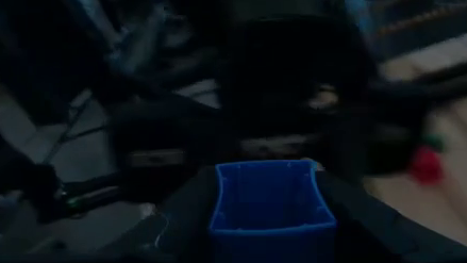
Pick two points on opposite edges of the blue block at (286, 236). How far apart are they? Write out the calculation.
Actual size ≈ 2.8 cm
Endpoints: (211, 236), (334, 236)
Size in the image = 334 - 211 = 123 px
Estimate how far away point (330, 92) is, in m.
0.21
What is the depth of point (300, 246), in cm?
7.6
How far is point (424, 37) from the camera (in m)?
2.31
